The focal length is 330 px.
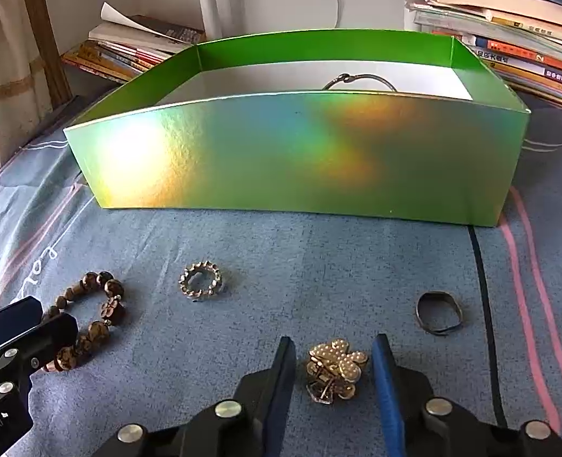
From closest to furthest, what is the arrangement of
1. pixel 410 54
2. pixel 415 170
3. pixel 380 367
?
pixel 380 367 → pixel 415 170 → pixel 410 54

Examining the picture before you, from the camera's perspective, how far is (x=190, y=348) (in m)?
0.139

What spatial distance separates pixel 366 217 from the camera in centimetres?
18.1

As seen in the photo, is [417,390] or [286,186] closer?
[417,390]

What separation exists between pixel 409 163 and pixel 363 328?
80 mm

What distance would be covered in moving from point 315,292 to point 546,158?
0.219m

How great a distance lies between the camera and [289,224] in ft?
0.614

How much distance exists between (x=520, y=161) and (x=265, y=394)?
0.239 meters

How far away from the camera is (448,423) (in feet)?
0.198

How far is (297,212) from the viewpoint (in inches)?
7.58

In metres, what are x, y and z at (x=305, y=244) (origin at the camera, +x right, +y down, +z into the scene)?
(0.013, 0.008, 0.174)

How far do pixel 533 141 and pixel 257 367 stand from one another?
0.280 m

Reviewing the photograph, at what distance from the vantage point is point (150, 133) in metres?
0.175

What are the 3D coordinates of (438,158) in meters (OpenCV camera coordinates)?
(0.073, -0.035, 0.142)

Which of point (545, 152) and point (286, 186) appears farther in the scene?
point (545, 152)

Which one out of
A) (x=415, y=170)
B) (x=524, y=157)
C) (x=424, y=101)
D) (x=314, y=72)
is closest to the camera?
(x=424, y=101)

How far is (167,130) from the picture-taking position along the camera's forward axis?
6.70 inches

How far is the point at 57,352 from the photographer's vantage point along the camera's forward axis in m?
0.133

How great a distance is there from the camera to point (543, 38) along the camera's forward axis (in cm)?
22.6

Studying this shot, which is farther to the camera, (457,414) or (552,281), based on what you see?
(552,281)

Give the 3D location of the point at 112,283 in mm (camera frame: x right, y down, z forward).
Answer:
(-95, 28, 167)

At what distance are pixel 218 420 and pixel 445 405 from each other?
2.24 inches

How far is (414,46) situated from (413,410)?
1.042ft
